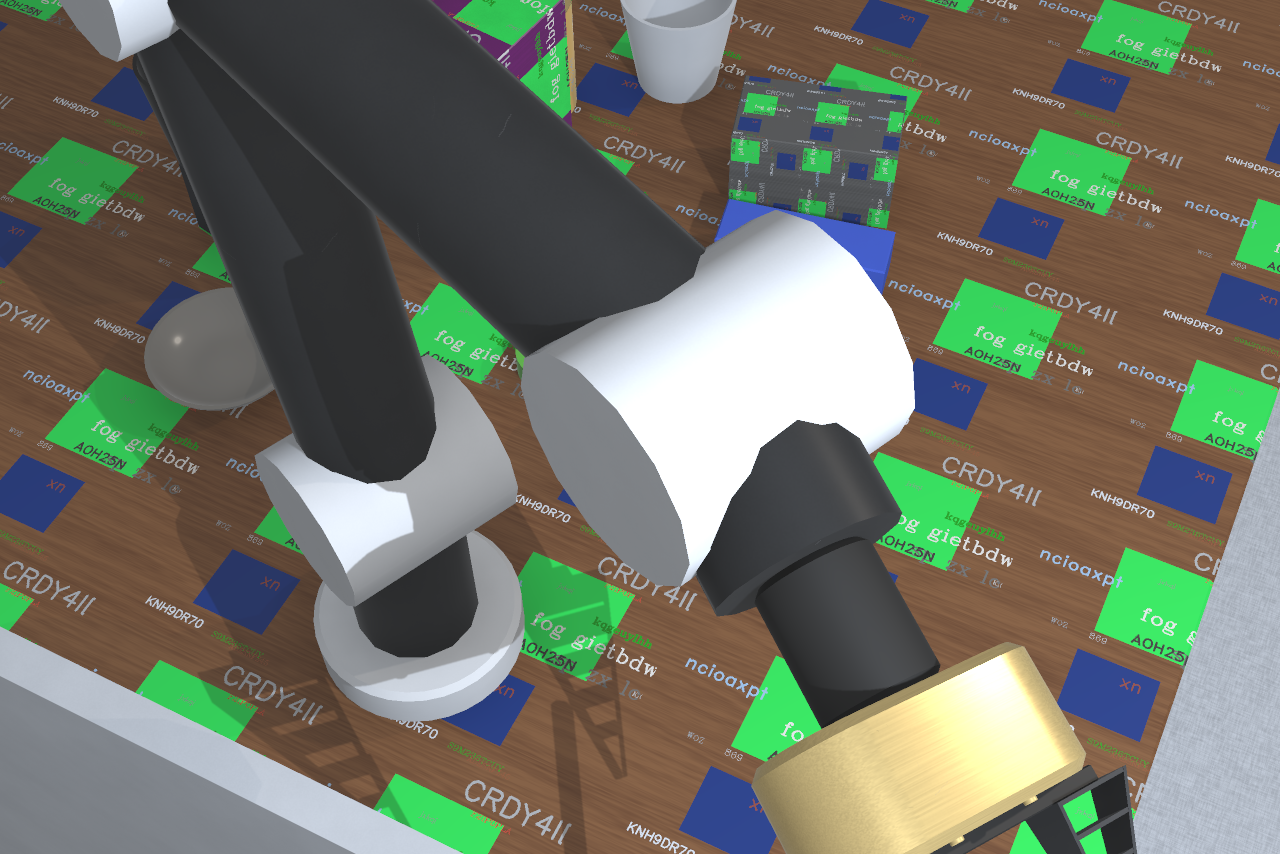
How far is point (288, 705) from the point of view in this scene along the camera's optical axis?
3.303 feet

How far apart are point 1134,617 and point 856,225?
0.34 meters

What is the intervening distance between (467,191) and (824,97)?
67.1 cm

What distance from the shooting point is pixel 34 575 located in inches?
41.81

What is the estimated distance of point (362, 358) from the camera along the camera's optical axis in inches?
31.22

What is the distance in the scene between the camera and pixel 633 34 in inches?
49.76

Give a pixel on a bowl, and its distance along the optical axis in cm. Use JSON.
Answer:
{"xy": [206, 354], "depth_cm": 116.2}

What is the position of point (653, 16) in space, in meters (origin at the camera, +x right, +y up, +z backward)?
(0.011, 0.328, -1.316)

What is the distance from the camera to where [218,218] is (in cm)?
73.6

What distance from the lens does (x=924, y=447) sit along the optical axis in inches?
43.88

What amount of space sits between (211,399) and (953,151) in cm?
59.0

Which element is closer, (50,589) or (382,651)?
(382,651)

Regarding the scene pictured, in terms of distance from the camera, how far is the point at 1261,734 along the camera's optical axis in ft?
5.88

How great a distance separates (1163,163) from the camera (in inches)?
49.90

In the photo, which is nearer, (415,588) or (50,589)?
(415,588)

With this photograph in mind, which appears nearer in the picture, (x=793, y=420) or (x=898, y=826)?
(x=898, y=826)

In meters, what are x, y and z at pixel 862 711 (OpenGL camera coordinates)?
(0.071, -0.091, -0.528)

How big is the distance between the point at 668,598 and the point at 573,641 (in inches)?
2.64

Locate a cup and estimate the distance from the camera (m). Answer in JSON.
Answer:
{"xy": [677, 51], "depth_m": 1.254}
